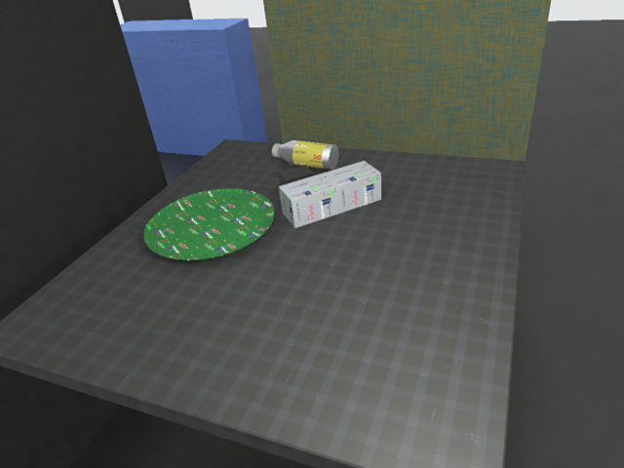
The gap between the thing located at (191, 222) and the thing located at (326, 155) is 5.5 inches.
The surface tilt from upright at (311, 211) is 0 deg.
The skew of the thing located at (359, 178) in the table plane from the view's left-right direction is 25 deg.
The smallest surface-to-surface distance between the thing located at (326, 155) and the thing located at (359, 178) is 3.6 inches.
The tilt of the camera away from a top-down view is 56 deg.
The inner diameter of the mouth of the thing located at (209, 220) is 9.1 inches.
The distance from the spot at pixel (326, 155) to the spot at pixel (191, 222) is 12.0 inches.
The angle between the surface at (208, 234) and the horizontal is 0 deg.
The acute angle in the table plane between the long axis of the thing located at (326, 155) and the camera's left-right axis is 26 deg.
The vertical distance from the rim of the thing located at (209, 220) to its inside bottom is 0.6 inches.
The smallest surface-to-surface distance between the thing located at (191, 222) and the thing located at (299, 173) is 2.5 inches.
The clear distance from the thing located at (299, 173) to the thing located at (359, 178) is 3.0 inches.
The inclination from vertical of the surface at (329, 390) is 90 deg.
